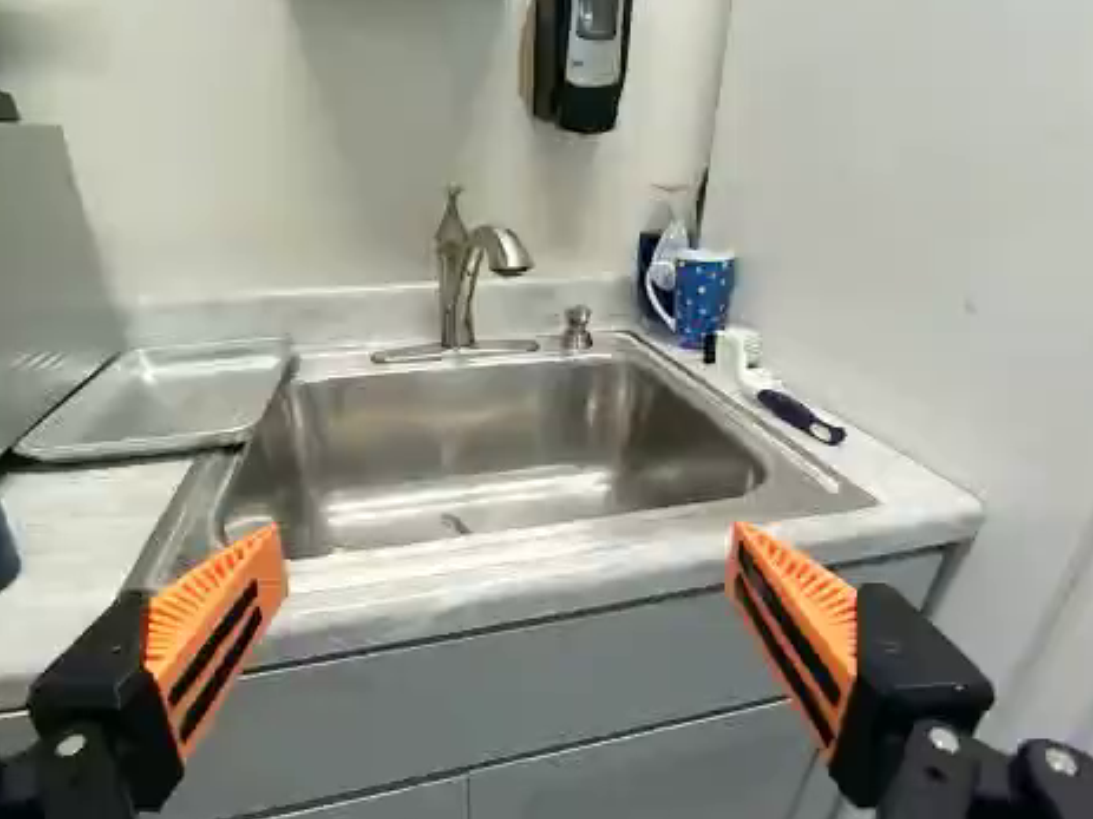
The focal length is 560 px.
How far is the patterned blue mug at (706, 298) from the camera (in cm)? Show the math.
Real size ≈ 10.7 cm
Edges: (676, 268), (726, 318)
Apparent size = √((726 - 676)² + (318 - 268)²) = 71 px
Depth = focal length × real size / apparent size = 560 × 10.7 / 71 = 84.4 cm
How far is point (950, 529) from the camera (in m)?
0.499
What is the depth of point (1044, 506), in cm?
45.5
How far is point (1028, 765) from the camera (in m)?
0.102
